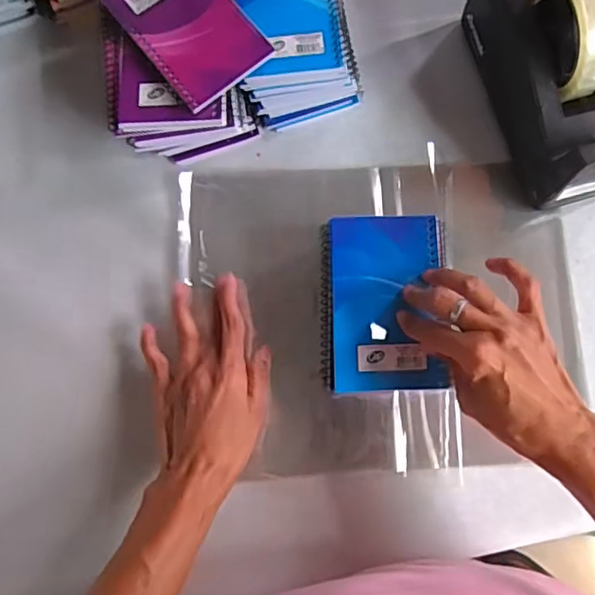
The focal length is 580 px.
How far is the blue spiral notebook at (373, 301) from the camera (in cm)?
43.9
